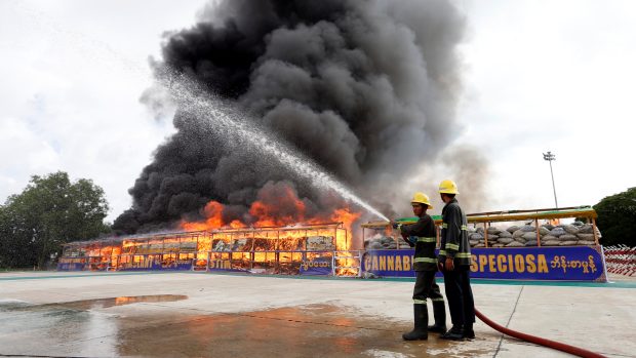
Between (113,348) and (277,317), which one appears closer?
(113,348)

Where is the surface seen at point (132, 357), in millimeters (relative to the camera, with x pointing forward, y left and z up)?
(2812, 1437, -1385)

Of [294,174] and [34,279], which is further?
[294,174]

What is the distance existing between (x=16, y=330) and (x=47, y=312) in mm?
1519

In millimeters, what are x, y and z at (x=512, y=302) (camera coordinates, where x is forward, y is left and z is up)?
(5996, -3216, -2037)

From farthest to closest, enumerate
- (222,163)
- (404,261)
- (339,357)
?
(222,163), (404,261), (339,357)

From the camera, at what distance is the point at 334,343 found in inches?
129

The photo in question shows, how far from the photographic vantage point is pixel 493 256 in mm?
11406

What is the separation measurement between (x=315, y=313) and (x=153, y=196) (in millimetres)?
47417

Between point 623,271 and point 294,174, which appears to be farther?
point 294,174

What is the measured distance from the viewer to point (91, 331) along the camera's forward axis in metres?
3.84

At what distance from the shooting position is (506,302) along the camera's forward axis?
19.7 feet

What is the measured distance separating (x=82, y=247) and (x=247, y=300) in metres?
31.8

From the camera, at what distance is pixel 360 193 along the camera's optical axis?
4416 cm

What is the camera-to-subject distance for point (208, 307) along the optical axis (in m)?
5.74

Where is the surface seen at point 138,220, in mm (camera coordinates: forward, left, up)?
(45156, 22305, -5113)

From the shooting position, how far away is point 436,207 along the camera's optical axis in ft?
187

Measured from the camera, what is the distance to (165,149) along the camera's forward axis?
51.9 meters

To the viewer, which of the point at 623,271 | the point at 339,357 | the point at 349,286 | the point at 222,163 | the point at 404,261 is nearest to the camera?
the point at 339,357

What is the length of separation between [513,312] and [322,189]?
1392 inches

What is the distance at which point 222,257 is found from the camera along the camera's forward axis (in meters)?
21.0

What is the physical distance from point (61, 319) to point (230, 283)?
6.37m

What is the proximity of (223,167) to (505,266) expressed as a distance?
34.8 m
